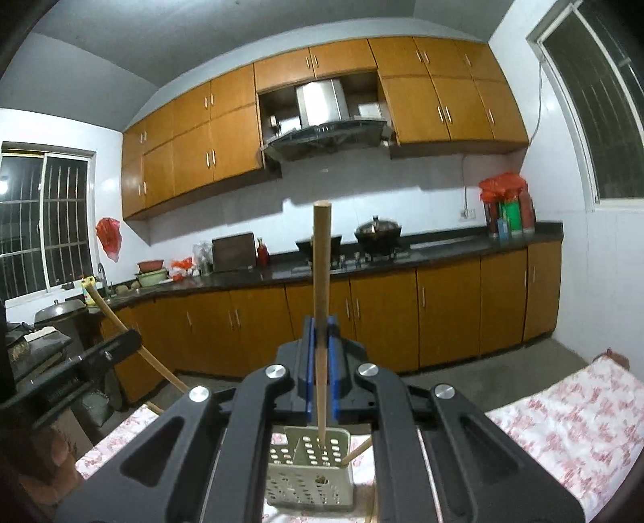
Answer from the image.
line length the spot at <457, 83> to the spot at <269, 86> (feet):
4.6
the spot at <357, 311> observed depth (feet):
4.5
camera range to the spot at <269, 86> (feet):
4.8
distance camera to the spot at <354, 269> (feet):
4.5
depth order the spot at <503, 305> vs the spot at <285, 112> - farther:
spot at <285, 112>
